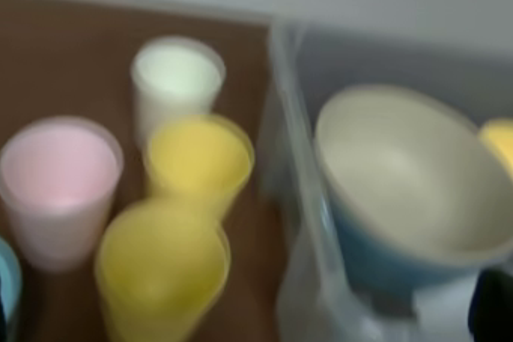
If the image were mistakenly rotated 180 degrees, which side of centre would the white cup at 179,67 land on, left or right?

Right.

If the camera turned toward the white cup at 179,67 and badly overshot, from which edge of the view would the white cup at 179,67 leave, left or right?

Right.

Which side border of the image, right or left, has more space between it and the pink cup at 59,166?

Right.

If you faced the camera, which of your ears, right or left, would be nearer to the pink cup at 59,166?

Right.

